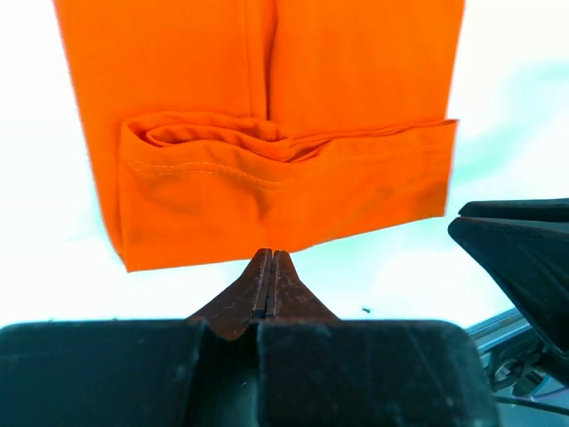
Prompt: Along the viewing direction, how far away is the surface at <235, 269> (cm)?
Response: 21.6

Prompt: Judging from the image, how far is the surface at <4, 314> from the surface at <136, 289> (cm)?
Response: 6.1

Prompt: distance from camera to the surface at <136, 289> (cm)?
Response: 19.5

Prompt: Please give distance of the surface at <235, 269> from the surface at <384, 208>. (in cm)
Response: 10.6

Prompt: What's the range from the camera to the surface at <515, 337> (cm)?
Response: 39.5

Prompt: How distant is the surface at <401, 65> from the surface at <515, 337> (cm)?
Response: 35.3

